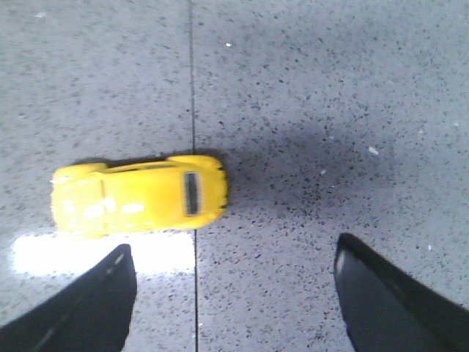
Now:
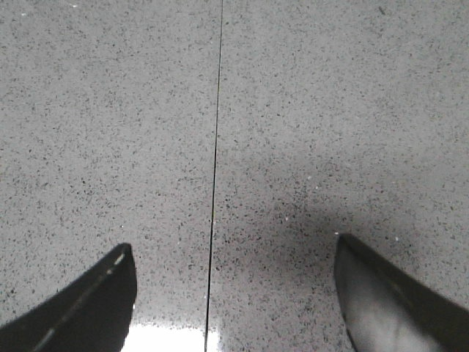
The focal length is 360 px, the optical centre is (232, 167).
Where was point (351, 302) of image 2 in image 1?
on the gripper
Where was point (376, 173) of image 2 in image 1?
[411, 162]
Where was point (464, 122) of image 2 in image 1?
out of view
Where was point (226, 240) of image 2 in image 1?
[215, 262]
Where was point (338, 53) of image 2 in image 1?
out of view
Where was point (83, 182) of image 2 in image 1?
[7, 194]
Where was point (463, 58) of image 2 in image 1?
out of view
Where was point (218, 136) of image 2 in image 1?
[197, 118]
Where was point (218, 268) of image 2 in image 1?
[205, 299]
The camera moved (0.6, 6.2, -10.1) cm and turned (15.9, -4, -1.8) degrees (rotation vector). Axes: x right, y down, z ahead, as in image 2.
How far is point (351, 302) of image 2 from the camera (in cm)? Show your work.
In image 1: it moves with the camera, so can't triangulate
Estimated depth ≈ 10.2 cm
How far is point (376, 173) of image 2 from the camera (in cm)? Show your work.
In image 1: (411, 162)
Lens distortion: small
Without the rotation = (411, 162) rotated by (-15.9, 4, 1.8) degrees = (450, 273)
Disparity in y = 273 - 173 = 100 px
Pixels from centre = 273 - 167 = 106 px
Depth = (focal length * move down - pixels from centre * move ahead) / disparity = (360 * 6.2 - 106 * (-10.1)) / 100 = (2232 - (-1070.6)) / 100 = 3302.6 / 100 = 33.0 cm
